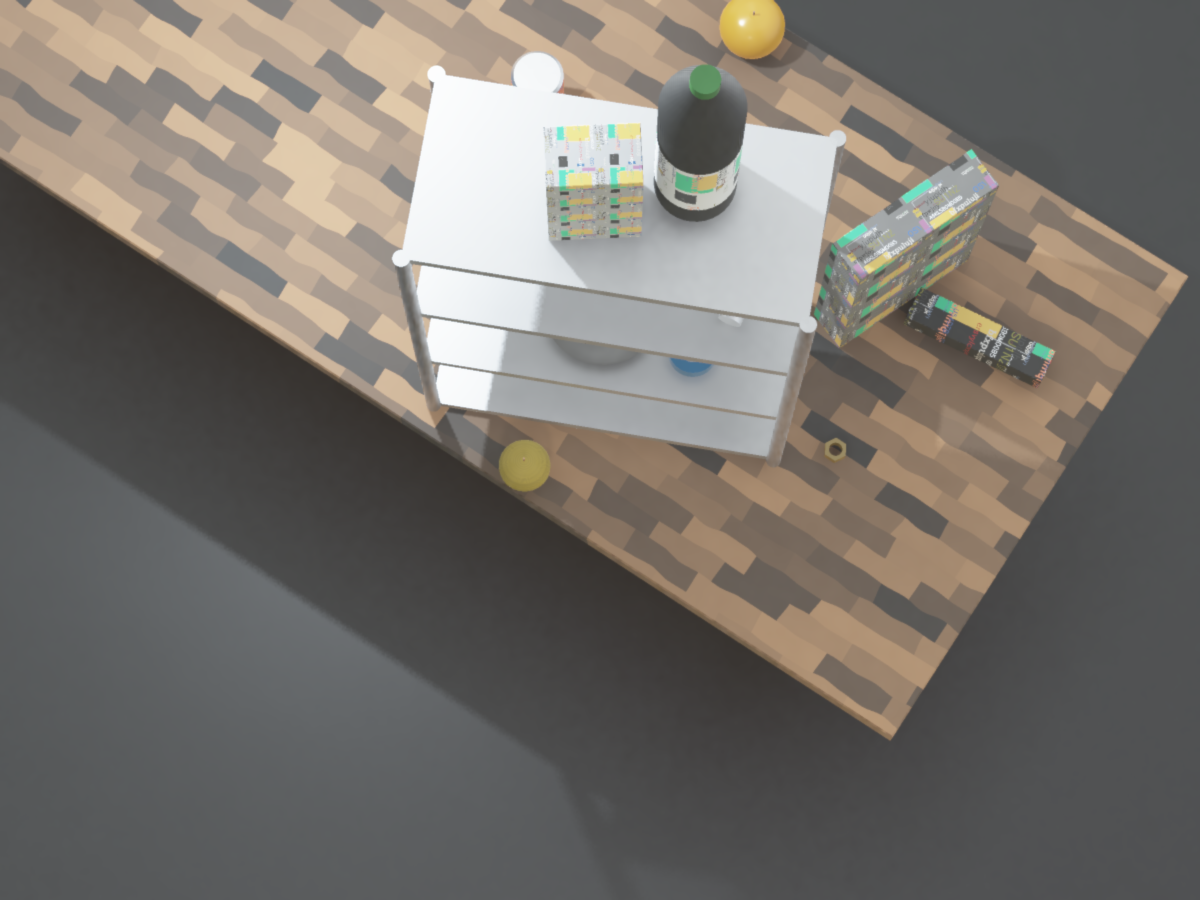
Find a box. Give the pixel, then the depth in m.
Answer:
[904, 248], 3.457 m

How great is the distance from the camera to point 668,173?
9.857ft

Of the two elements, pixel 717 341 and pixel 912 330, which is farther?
pixel 912 330

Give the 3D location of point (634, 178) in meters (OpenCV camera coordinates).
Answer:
(0.034, -0.269, 2.941)

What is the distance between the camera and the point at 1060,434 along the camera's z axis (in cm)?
372.0

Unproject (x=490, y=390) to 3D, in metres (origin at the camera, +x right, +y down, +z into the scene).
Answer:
(-0.137, -0.075, 3.717)

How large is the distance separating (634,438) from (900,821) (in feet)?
2.79

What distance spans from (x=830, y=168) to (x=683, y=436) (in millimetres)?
651

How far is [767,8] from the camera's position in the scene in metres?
3.77

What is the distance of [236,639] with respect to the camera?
14.120 feet

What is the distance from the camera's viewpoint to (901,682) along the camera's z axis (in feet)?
11.97

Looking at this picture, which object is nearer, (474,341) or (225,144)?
(474,341)

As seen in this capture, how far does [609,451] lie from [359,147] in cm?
51.3

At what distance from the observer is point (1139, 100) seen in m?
4.49

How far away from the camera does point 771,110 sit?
3818mm

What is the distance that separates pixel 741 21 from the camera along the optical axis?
3766 mm

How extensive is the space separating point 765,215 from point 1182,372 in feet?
4.77
